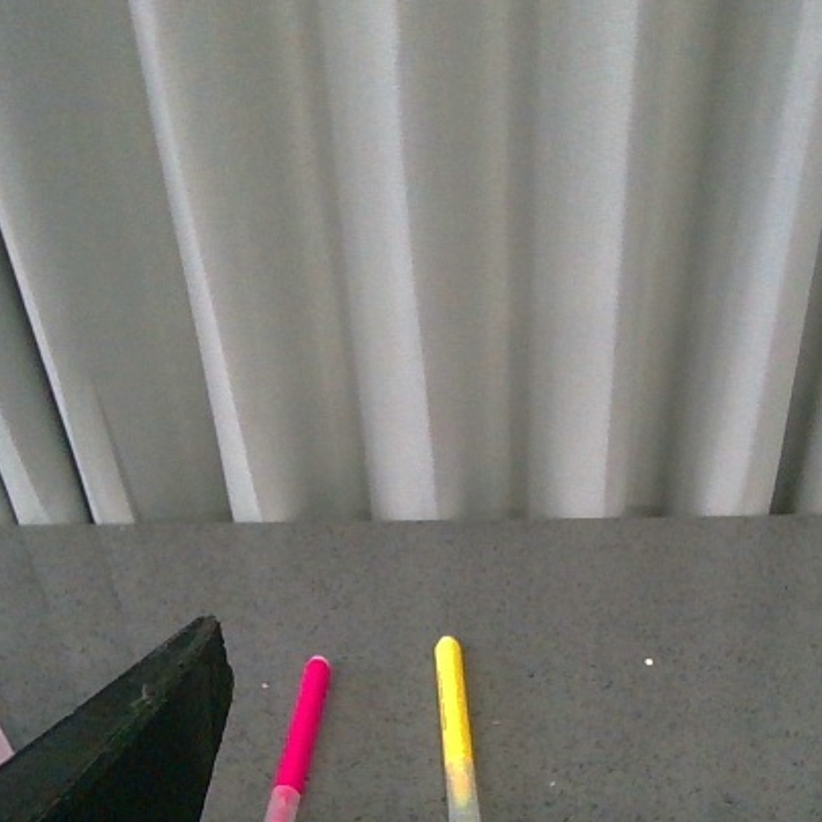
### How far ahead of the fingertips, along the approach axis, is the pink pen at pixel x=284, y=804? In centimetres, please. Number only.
19.3

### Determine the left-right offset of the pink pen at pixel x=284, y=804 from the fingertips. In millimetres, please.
left: 110

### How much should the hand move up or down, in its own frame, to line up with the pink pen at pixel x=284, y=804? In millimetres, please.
down: 288

